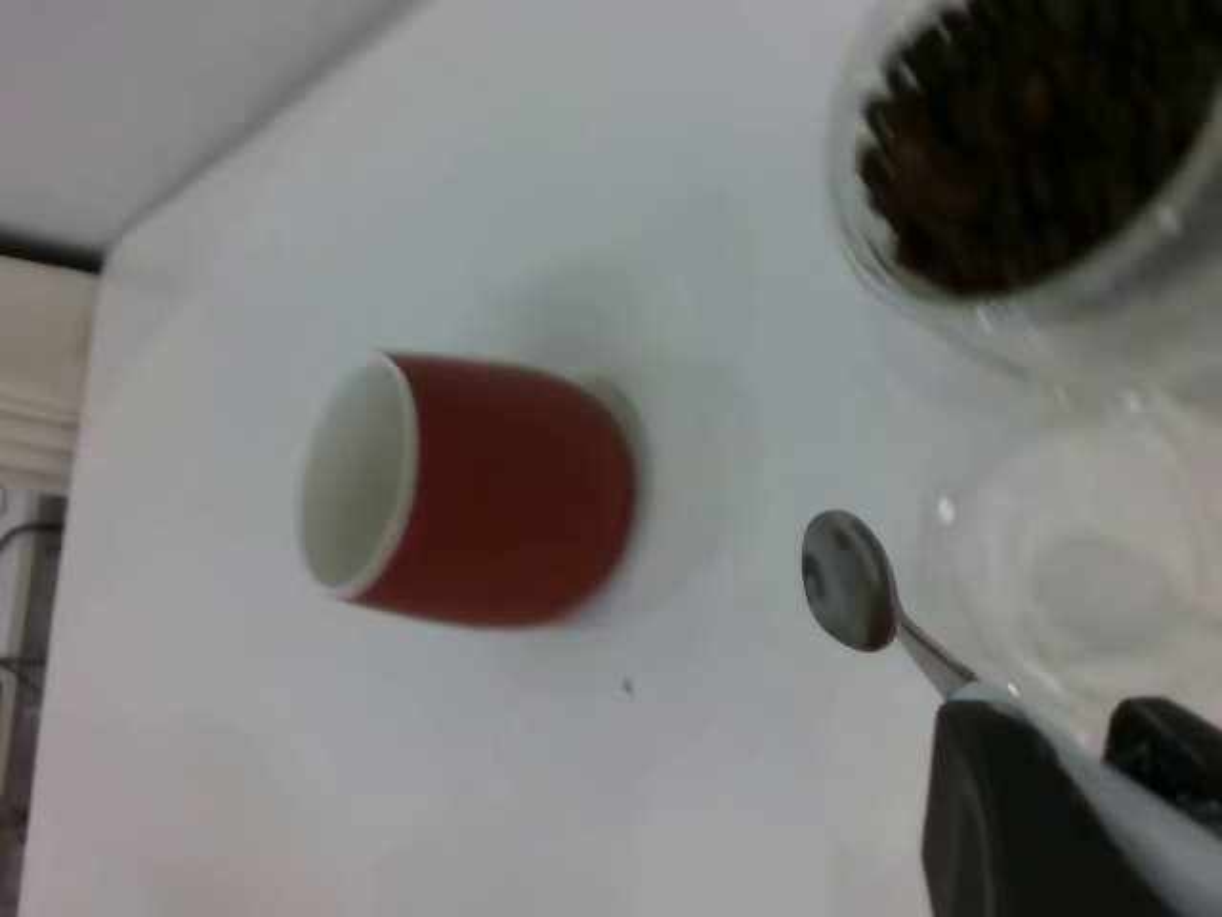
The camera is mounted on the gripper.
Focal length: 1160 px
> Determine the physical width of the red cup.
A grasp on the red cup requires a jaw opening of about 111 millimetres.
> Say the depth of the red cup.
The red cup sits 346 millimetres from the camera.
